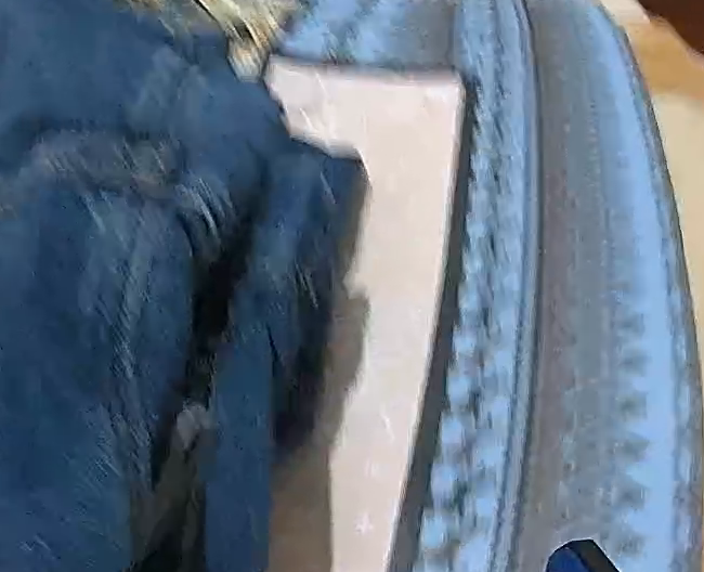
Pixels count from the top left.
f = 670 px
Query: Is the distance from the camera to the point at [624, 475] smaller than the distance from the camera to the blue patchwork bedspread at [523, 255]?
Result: Yes.
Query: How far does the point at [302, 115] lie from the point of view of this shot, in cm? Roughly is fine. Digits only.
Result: 27
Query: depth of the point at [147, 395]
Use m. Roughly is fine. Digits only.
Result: 0.13
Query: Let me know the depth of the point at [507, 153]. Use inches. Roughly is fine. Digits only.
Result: 10
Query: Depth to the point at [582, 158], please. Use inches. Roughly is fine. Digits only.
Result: 10
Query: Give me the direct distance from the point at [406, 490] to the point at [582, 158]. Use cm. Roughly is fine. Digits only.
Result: 14
